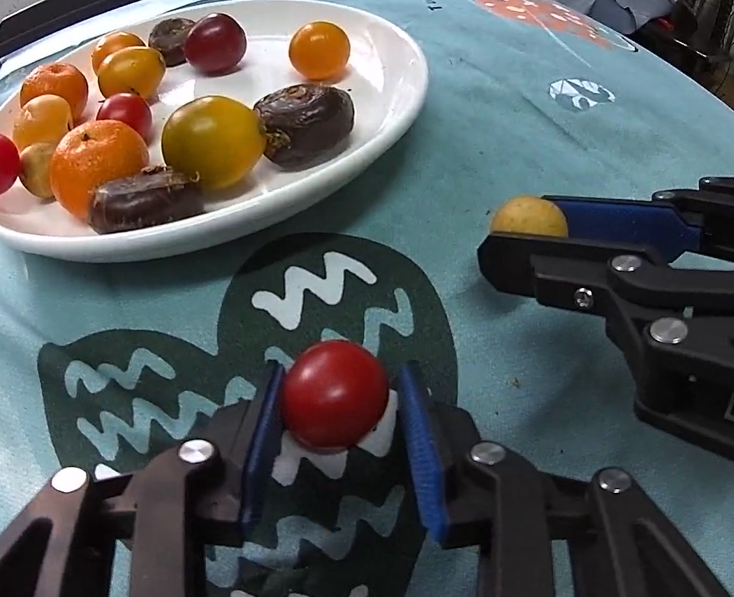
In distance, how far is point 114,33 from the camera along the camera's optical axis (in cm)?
23.0

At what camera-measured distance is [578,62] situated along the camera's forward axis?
26.4 centimetres

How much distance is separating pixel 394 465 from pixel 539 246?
2.86 inches

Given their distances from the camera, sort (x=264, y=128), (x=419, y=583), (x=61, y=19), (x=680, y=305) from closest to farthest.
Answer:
(x=680, y=305), (x=419, y=583), (x=264, y=128), (x=61, y=19)

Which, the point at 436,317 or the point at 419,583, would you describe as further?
the point at 436,317

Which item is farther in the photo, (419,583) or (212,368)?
(212,368)

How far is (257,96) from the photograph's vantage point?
0.711 feet

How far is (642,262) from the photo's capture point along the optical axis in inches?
3.16

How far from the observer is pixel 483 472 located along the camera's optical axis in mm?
76

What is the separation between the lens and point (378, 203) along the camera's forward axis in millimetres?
178

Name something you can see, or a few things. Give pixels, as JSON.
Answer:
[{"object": "plate", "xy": [397, 112]}]

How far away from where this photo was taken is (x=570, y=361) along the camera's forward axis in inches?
5.43

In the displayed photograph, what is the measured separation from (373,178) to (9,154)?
168 millimetres

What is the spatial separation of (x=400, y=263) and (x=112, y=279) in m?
0.112

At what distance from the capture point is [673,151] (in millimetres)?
201

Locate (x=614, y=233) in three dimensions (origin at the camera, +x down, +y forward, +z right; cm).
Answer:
(-1.9, 12.0, 8.0)

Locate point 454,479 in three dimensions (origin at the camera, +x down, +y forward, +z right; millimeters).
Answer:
(36, 78, 17)

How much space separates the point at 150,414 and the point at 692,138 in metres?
0.339
